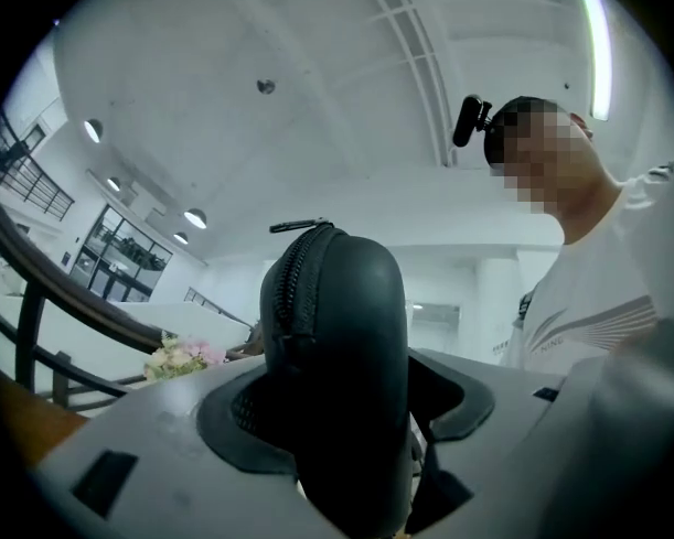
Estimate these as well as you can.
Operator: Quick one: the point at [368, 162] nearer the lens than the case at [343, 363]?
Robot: no
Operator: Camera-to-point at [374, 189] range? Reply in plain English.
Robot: The point at [374, 189] appears at a camera distance of 6.9 ft.
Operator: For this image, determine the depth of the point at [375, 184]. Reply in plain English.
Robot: The point at [375, 184] has a depth from the camera of 7.0 ft.
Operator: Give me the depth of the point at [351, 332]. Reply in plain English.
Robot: The point at [351, 332] appears at a camera distance of 0.2 ft.
